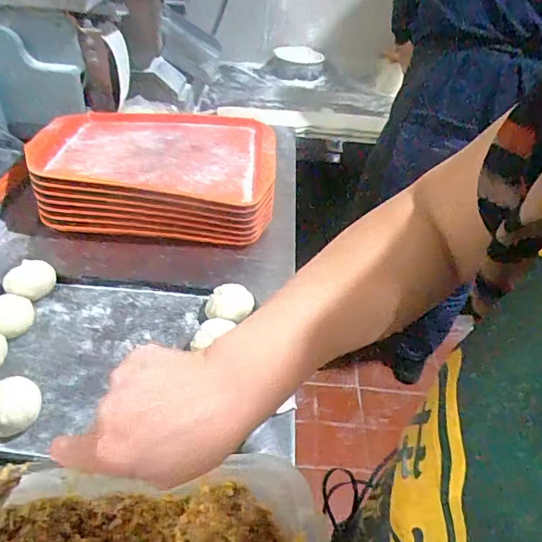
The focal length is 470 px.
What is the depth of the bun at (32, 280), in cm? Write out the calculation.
Edge pixels: (2, 279), (56, 279)
True size ≈ 8.3 cm
Apparent size = 56 − 2 = 54 px
Depth = focal length × true size ÷ apparent size = 470 × 8.3 ÷ 54 = 72.2 cm
